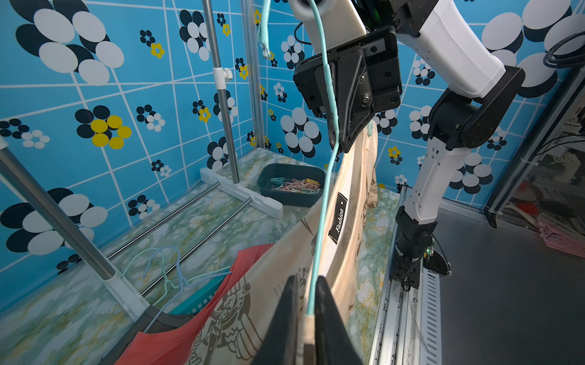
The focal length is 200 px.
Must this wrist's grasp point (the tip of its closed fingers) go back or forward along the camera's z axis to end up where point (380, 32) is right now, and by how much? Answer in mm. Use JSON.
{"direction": "forward", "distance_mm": 87}

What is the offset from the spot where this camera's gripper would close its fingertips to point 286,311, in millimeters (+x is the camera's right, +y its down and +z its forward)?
(-6, -4, -24)

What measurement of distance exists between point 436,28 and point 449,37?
0.028 meters

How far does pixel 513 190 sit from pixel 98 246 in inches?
50.03

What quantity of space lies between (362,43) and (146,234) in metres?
0.711

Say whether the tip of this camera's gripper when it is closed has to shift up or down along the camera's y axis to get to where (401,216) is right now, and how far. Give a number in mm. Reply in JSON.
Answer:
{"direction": "down", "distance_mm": 58}

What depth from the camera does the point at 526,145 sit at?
0.583m

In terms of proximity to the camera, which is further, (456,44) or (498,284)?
(498,284)

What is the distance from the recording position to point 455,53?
0.279m

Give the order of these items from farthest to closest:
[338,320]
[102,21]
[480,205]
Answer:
[480,205], [102,21], [338,320]

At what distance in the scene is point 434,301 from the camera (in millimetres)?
492

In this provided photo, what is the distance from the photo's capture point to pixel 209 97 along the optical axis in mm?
791

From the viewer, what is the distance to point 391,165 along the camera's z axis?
2.721 feet

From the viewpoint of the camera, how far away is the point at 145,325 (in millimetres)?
337

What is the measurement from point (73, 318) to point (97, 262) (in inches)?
5.30

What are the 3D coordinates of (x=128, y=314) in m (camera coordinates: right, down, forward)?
(-0.380, 0.293, 0.446)

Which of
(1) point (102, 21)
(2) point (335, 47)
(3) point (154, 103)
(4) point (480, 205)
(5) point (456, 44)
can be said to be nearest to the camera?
(2) point (335, 47)

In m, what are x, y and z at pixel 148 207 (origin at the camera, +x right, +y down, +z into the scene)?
(-0.527, 0.116, 0.698)

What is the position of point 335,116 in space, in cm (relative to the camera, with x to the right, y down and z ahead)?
(2.7, -4.1, 16.4)

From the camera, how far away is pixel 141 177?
0.652m

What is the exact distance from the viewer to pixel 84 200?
54.3 cm

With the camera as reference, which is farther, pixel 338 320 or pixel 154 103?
pixel 154 103

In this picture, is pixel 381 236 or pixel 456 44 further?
pixel 381 236

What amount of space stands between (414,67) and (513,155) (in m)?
0.397

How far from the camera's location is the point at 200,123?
31.23 inches

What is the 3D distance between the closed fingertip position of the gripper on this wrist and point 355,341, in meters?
0.448

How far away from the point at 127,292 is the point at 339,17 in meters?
0.612
